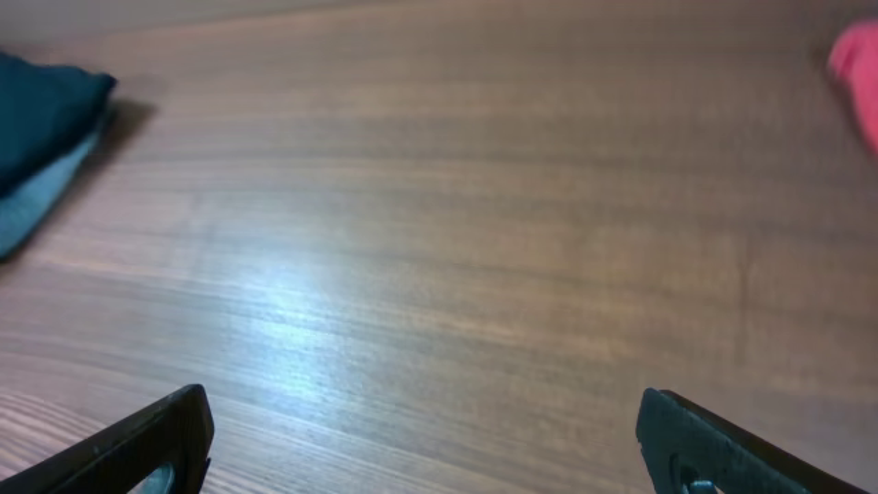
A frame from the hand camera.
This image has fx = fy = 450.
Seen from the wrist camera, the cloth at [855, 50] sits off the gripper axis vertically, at 0.07 metres up.
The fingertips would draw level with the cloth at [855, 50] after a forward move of 0.27 metres.
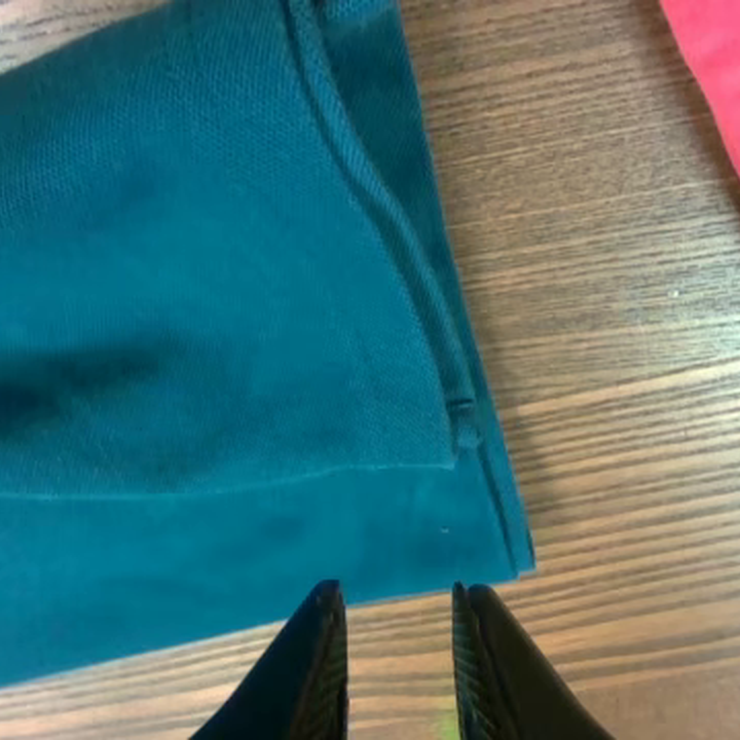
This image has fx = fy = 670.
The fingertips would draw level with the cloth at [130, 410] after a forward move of 0.08 metres.
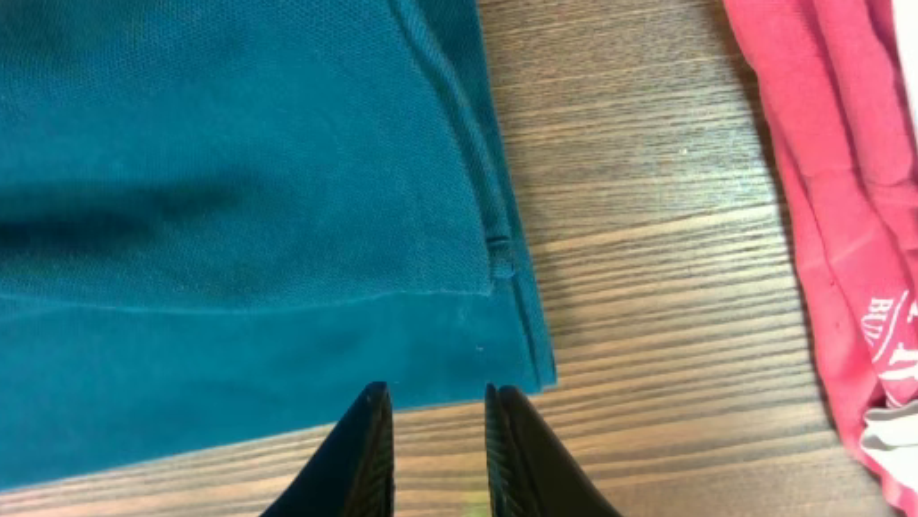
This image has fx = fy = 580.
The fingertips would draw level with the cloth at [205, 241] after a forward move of 0.08 metres.
